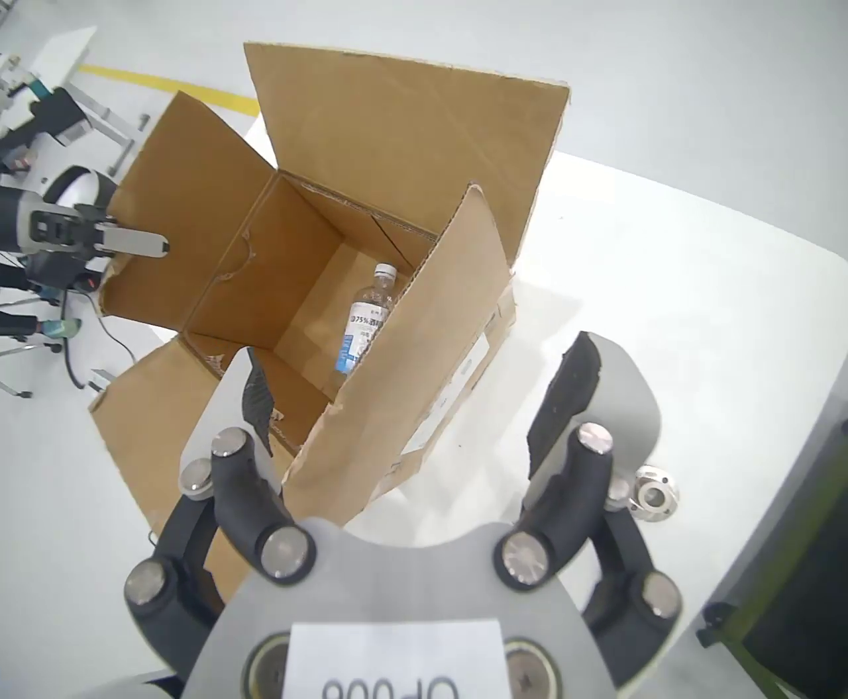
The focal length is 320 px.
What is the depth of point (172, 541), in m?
0.072
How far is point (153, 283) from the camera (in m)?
0.326
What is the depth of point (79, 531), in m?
1.423
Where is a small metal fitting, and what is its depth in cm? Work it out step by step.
Position in the image: (652, 493)
Edge pixels: (648, 522), (662, 470)
Span in pixels = √((662 - 648)² + (522 - 470)²) = 54 px
Physical span ≈ 5.5 cm
Distance from the camera = focal length × physical span / span in pixels = 320 × 5.5 / 54 = 32.6 cm
